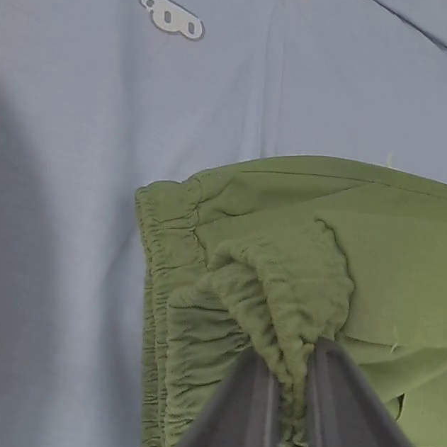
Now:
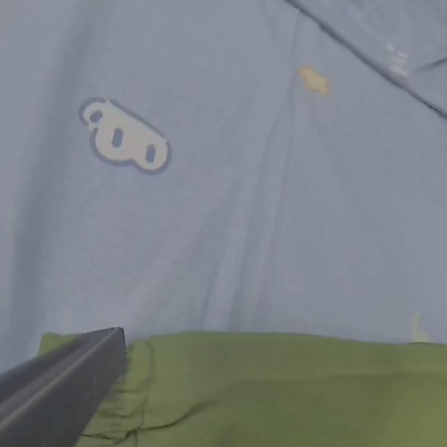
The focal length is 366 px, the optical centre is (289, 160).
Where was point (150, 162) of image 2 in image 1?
[192, 33]
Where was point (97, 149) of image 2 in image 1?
[155, 23]
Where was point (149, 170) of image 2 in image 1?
[192, 38]
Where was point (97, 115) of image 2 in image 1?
[150, 2]
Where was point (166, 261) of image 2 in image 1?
[213, 94]
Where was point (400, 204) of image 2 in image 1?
[371, 79]
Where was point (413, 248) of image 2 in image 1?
[383, 111]
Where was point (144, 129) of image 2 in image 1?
[183, 12]
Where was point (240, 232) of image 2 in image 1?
[258, 82]
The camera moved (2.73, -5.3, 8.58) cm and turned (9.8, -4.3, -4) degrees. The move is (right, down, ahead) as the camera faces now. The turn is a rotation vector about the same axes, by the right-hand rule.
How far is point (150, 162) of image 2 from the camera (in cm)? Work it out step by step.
Same point in image 1: (192, 33)
Lens distortion: too large to triangulate
Depth ~ 18.6 cm
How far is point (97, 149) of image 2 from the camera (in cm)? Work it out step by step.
Same point in image 1: (155, 23)
Lens distortion: too large to triangulate
Depth ~ 17.1 cm
